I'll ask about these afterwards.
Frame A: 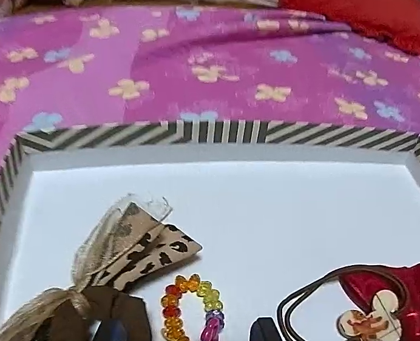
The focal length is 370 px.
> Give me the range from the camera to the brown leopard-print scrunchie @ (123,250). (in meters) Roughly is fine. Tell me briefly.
Close to 0.18 m.
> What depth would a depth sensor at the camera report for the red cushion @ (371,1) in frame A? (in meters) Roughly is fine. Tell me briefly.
The camera is 0.64 m from the red cushion @ (371,1) in frame A.
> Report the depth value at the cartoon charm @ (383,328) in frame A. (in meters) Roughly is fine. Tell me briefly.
I'd say 0.17 m.
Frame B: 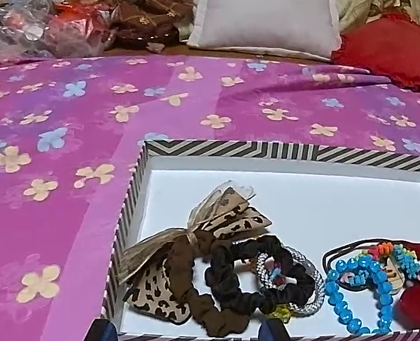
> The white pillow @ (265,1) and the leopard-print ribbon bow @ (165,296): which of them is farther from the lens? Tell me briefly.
The farther one is the white pillow.
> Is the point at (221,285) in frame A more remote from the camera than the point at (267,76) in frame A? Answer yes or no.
no
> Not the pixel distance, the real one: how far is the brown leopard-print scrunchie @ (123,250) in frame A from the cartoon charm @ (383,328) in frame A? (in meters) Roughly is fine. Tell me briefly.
Close to 0.15 m.
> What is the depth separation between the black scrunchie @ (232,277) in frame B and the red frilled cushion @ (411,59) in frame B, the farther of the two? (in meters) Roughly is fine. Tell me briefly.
About 0.49 m.
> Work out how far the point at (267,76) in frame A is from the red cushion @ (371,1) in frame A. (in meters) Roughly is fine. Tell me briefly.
Close to 0.42 m.
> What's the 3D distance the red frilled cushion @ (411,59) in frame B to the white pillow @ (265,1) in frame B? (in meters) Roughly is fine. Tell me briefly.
Looks like 0.41 m.
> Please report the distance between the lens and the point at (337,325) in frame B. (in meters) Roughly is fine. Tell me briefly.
About 0.24 m from the camera.
